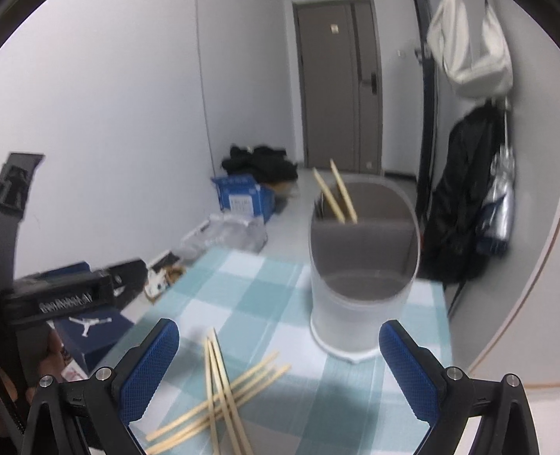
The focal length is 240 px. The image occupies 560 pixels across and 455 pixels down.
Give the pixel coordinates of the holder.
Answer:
[363,269]

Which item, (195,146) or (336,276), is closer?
(336,276)

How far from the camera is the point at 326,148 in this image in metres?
2.534

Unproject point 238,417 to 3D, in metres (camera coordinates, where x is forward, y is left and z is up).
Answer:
(0.187, 0.043, -0.192)

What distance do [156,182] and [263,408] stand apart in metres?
1.103

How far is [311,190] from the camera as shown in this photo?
2040 mm

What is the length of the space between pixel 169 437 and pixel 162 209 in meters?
1.095

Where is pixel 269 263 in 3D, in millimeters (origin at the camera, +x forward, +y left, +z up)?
(428, 19, -65)

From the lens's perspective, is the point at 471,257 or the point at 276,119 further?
the point at 276,119

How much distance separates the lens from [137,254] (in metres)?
0.981

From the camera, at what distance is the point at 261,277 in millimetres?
395

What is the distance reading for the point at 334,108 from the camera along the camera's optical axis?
228.1 centimetres

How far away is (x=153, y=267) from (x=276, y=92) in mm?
1849

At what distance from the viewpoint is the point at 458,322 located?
52.2cm

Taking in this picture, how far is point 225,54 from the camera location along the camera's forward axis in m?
1.301

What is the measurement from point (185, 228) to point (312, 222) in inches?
45.63

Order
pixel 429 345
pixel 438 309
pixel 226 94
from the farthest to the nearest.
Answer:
pixel 226 94, pixel 438 309, pixel 429 345

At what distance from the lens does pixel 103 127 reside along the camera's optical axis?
28.70 inches
